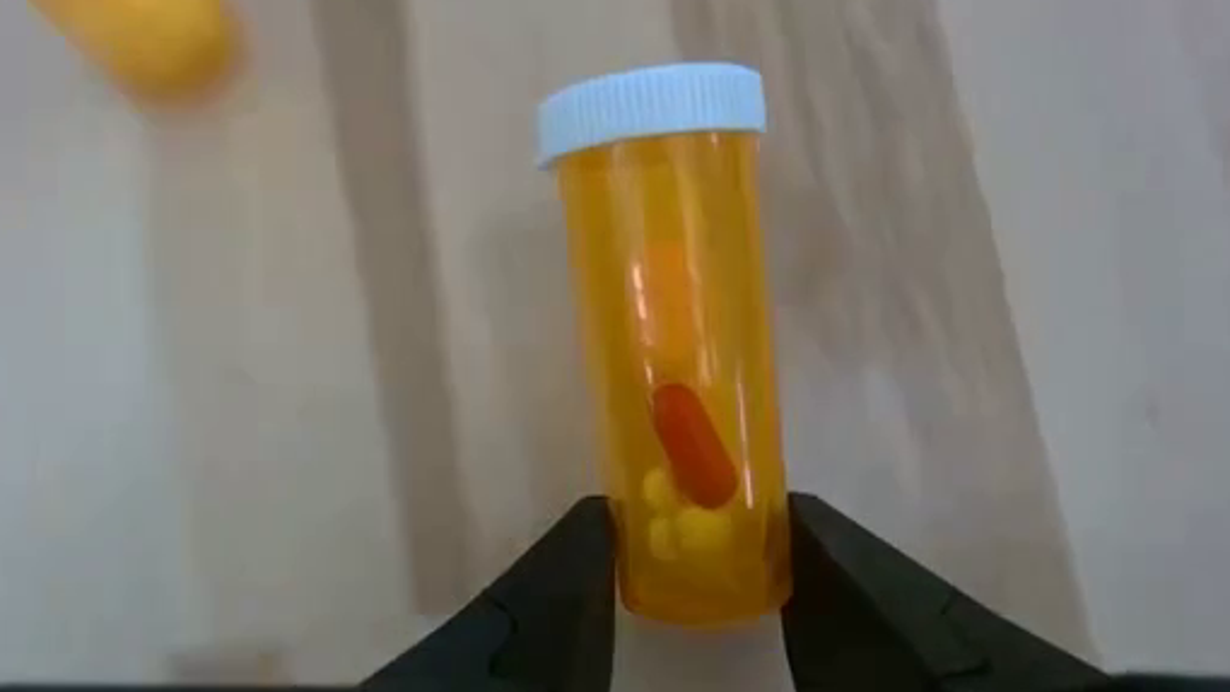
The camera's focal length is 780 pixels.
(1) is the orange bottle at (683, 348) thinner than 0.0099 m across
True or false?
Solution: false
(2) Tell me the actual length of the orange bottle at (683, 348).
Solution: around 6.3 cm
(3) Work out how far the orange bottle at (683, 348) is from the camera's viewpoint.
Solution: around 8.9 cm
